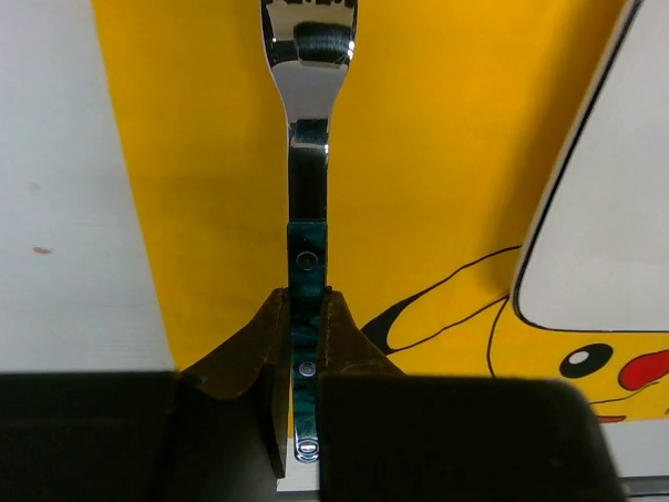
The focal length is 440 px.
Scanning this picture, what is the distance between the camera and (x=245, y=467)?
6.1cm

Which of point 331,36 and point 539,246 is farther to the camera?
point 539,246

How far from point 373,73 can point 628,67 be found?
2.88 inches

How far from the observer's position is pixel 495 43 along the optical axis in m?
0.140

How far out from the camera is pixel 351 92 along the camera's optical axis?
0.476 ft

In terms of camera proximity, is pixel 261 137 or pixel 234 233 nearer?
pixel 261 137

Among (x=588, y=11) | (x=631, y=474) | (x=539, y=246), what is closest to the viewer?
(x=588, y=11)

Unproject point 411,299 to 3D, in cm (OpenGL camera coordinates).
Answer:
(3.6, -2.3, -20.4)

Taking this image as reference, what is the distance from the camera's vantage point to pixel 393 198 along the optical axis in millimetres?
171

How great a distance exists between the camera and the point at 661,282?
180 mm

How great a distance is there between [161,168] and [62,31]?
0.049m

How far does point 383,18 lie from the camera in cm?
13.3

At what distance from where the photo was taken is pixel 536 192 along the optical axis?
0.176 m

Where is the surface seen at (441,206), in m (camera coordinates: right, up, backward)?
(0.043, 0.018, -0.175)

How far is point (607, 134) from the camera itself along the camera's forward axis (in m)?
0.136

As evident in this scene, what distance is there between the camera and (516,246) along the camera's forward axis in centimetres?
19.1

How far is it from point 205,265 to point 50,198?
0.204ft

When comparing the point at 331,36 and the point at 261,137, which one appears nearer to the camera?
the point at 331,36

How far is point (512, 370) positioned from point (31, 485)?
252mm

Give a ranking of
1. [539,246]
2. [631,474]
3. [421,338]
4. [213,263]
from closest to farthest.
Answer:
1. [539,246]
2. [213,263]
3. [421,338]
4. [631,474]

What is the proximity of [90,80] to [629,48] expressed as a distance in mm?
160

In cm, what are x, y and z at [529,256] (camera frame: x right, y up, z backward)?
(7.2, -0.2, -16.2)

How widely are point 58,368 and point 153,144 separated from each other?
137mm
